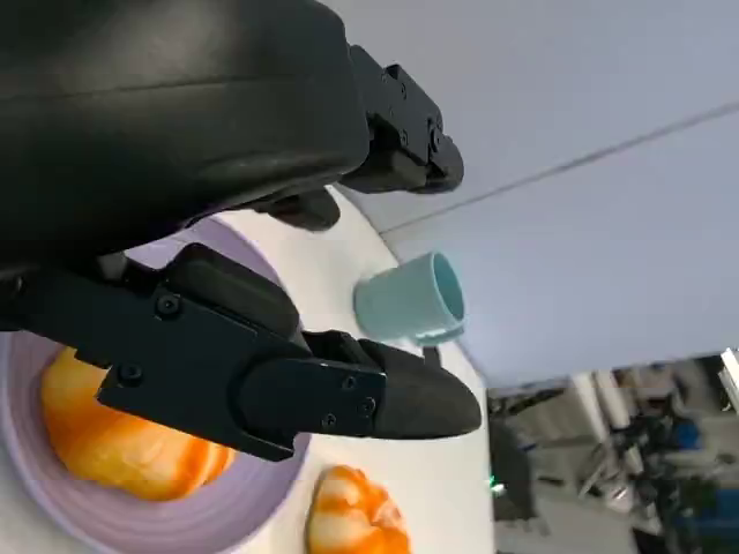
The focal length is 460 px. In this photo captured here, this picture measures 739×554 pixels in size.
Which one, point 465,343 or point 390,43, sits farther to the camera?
point 465,343

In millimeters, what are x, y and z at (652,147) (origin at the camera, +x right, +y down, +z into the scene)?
(255, -122, 414)

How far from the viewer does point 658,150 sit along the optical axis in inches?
16.32

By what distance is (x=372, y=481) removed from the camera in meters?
0.399

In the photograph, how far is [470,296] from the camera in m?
0.602

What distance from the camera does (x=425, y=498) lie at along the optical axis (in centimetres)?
46.6

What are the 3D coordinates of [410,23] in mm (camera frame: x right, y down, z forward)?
(29, -218, 384)

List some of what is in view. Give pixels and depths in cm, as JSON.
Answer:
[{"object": "purple plate", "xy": [248, 508], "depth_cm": 26.5}]

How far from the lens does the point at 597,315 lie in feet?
1.903

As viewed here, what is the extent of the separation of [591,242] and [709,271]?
0.435 ft

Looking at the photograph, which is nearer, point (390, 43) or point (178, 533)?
point (178, 533)

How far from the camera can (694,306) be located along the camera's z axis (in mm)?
535

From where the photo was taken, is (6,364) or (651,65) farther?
(651,65)

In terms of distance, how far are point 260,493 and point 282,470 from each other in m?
0.020

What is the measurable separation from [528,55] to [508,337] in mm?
383

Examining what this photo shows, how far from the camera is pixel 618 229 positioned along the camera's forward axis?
483 millimetres

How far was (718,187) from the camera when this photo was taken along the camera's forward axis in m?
0.427

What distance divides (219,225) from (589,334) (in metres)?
0.504
